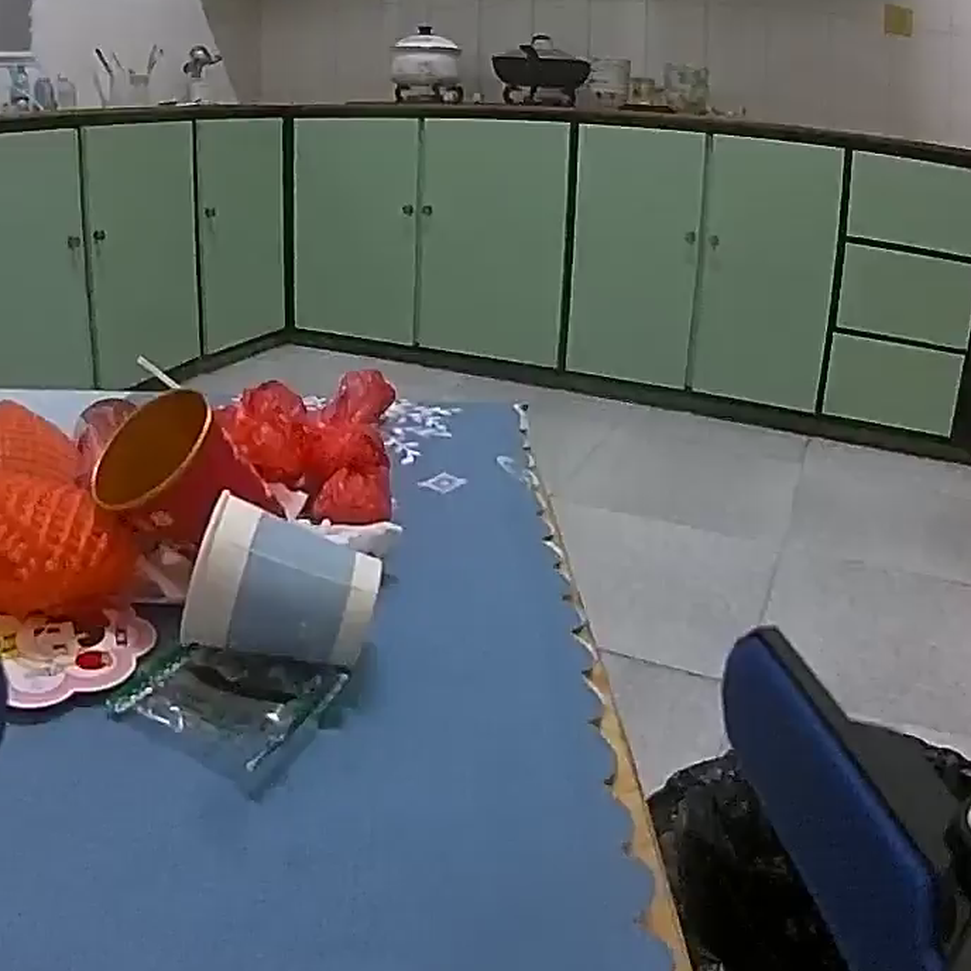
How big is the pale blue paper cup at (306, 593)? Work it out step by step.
Real span ~ 7.6 cm
Edges: (196, 564), (372, 611)
Span in pixels = sqrt((372 - 196)**2 + (611 - 564)**2) = 182 px
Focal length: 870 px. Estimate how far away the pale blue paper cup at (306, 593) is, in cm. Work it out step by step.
Distance = focal length * real span / span in pixels = 870 * 7.6 / 182 = 36.3 cm
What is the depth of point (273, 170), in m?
2.673
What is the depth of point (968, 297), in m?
1.772
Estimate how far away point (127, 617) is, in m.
0.405
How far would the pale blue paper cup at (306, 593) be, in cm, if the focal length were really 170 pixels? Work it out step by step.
Distance = focal length * real span / span in pixels = 170 * 7.6 / 182 = 7.1 cm
